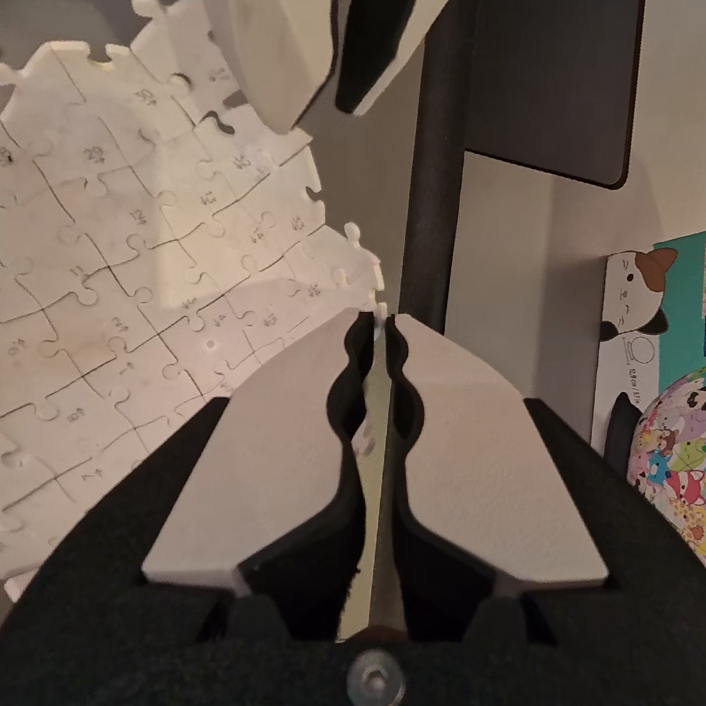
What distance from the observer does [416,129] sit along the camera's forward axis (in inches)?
8.20

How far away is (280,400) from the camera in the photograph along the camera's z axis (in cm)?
9.4

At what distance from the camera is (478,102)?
21.5cm

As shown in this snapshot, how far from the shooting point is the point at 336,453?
81 millimetres

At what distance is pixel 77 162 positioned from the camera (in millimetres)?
138

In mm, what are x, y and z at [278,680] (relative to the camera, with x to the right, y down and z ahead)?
(-7, 34, 49)

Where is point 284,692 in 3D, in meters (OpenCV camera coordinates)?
(-0.007, 0.035, 0.048)

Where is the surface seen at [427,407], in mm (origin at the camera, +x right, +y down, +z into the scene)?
(15, 11, 91)

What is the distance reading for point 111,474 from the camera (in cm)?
15.3

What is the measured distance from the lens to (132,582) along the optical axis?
2.50 inches

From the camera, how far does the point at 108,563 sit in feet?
0.216

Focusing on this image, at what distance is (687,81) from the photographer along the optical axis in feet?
0.809
